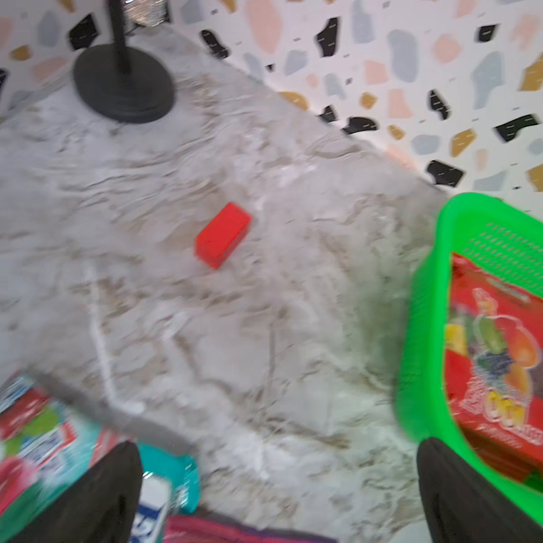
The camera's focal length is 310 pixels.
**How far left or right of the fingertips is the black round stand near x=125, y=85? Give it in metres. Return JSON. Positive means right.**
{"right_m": -0.173}

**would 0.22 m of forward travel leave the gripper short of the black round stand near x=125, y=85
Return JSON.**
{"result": true}

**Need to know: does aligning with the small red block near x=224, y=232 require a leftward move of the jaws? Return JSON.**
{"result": true}

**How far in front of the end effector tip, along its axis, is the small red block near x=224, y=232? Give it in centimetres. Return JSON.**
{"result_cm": 21.7}

